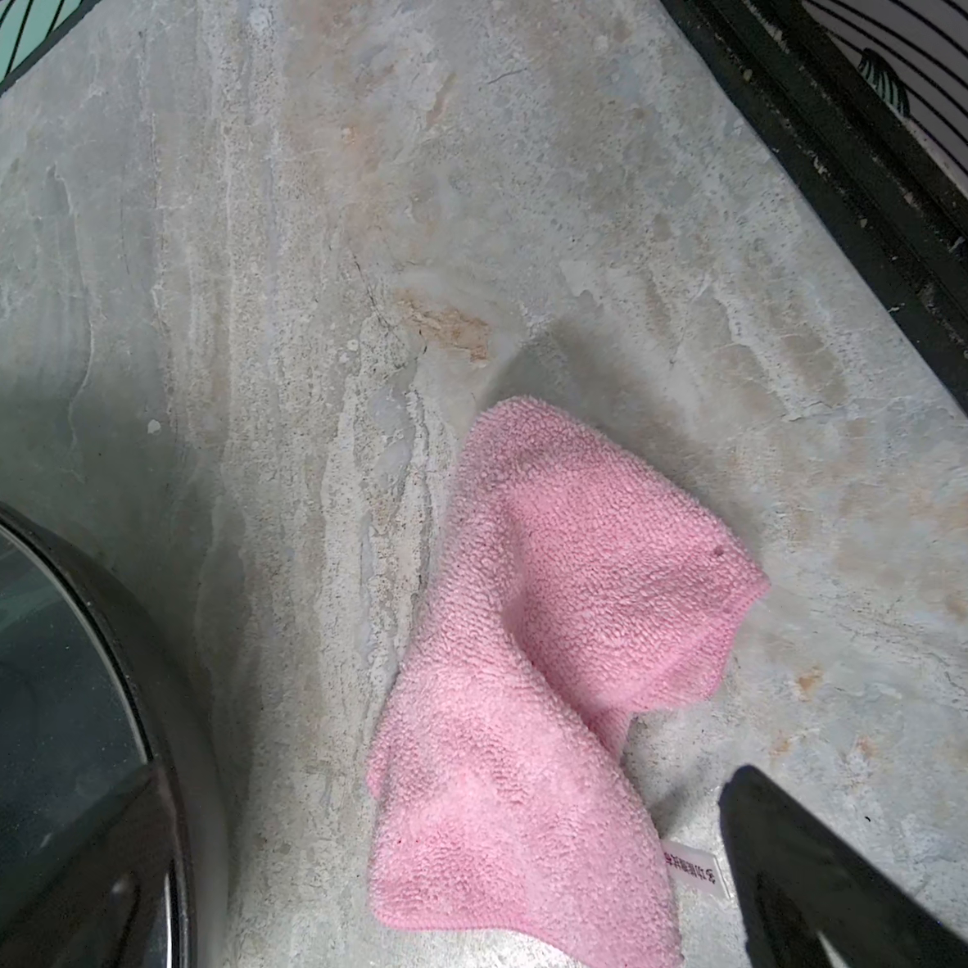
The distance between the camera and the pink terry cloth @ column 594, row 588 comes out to 8.3 in.
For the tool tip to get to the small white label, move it 3.9 in to the right, 5.1 in down and 2.7 in forward.
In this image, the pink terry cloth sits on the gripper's right.
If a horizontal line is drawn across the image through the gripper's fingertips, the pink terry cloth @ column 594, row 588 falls above it.
